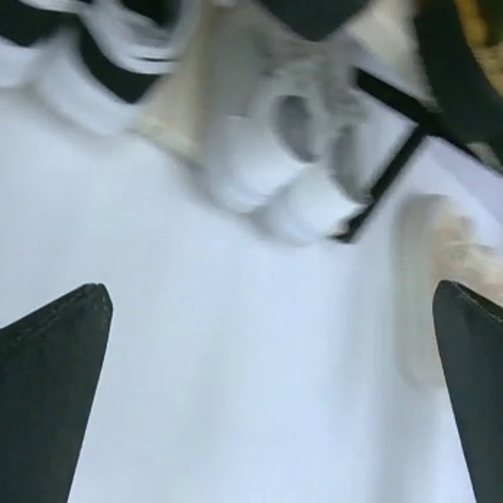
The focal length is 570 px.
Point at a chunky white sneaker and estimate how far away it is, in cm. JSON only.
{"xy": [266, 122], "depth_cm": 44.5}
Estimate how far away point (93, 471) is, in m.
0.382
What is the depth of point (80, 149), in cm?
43.4
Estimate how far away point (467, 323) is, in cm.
12.3
